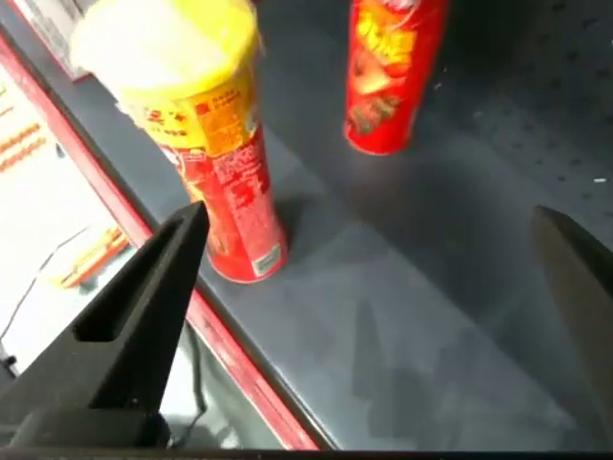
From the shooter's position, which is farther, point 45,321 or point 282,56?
point 282,56

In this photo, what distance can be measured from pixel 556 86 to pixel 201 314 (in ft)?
1.128

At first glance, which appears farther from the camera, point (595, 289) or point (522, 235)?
point (522, 235)

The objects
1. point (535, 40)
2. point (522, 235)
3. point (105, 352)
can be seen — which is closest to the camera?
point (105, 352)

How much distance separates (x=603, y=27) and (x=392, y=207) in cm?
21.0

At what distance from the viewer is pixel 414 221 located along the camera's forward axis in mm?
384

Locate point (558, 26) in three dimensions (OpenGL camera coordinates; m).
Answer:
(0.183, 0.149, -0.286)

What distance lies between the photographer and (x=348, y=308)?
34.5cm

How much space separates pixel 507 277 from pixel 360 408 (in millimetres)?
168

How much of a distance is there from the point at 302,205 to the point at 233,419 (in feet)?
0.633

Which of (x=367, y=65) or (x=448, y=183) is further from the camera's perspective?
(x=448, y=183)

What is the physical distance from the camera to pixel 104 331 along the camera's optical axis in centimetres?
8.5

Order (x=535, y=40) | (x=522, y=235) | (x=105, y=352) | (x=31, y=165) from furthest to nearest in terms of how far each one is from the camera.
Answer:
(x=31, y=165) → (x=522, y=235) → (x=535, y=40) → (x=105, y=352)

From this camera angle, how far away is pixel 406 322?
13.21 inches

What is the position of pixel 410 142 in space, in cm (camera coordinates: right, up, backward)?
(11.0, 9.2, -43.1)

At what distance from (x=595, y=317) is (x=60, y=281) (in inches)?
16.92

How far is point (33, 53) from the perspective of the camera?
0.517 m

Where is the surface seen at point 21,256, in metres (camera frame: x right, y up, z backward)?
(-0.272, -0.025, -0.420)

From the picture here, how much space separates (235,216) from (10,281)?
0.268 m

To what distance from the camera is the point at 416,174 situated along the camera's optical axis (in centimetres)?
41.0

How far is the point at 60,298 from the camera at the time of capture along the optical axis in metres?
0.394

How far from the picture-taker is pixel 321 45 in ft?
1.679

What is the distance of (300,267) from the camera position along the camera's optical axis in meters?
0.367
